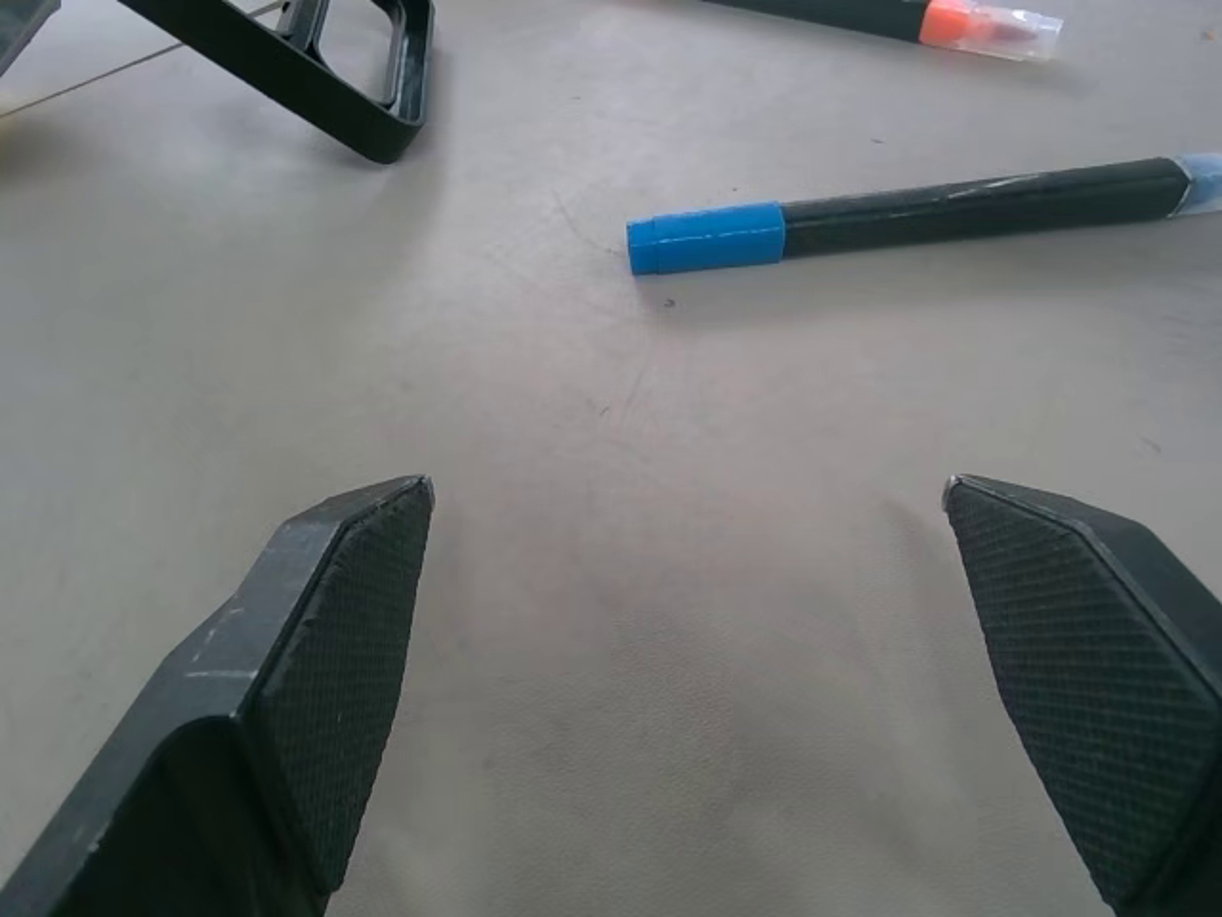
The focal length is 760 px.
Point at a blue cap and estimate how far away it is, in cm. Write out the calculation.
Position in the image: (705, 239)
Edges: (629, 248), (785, 231)
Span in the image = √((785 − 629)² + (248 − 231)²) = 157 px
Actual span ≈ 3.2 cm
Distance = focal length × actual span ÷ span in the image = 760 × 3.2 ÷ 157 = 15.5 cm
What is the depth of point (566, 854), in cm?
9.7
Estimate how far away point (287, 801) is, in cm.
6.0
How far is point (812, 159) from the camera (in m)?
0.177
